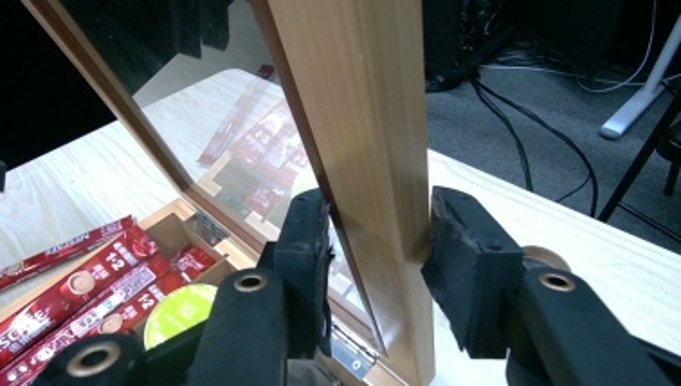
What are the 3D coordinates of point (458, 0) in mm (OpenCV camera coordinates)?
(454, -737, 1491)

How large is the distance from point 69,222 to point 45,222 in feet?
0.089

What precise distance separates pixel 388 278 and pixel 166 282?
20.7cm

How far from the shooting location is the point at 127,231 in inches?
11.10

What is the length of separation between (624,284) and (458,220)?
1.017 feet

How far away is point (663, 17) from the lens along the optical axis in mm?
1491

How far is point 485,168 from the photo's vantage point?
4.514ft

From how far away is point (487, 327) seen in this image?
0.074m

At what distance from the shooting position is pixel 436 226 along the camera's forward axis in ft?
0.295

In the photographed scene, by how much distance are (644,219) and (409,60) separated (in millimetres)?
1075

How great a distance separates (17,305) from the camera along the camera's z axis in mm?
250

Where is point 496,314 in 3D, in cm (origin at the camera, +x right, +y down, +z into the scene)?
(2.9, 2.3, 7.3)

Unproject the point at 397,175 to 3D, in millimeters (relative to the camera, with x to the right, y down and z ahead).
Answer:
(11, -3, 74)

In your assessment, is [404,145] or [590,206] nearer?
[404,145]

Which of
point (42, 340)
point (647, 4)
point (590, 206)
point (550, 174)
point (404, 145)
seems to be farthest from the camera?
point (647, 4)

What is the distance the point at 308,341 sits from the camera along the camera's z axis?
0.244 feet

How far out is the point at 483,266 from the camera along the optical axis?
70 millimetres

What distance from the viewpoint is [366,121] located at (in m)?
0.067

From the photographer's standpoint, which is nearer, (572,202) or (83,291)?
(83,291)

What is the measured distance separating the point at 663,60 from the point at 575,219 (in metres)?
1.596

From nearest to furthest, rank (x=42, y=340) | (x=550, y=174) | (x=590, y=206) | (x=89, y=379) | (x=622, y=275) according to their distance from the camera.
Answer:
(x=89, y=379)
(x=42, y=340)
(x=622, y=275)
(x=590, y=206)
(x=550, y=174)

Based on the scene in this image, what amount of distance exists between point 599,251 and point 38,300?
422mm

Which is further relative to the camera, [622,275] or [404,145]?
[622,275]
